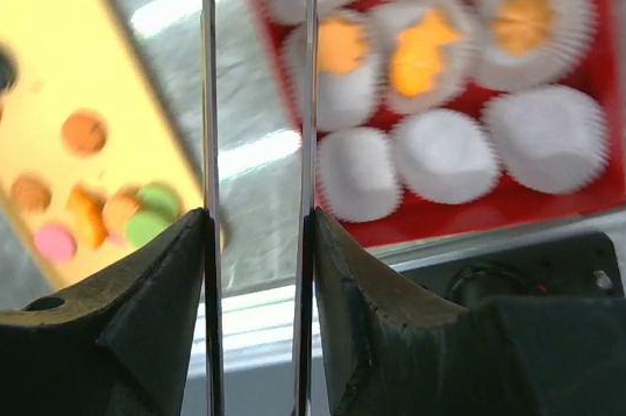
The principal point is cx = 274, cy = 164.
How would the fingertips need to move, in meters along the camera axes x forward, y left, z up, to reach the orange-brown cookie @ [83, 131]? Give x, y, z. (0.270, 0.170, 0.049)
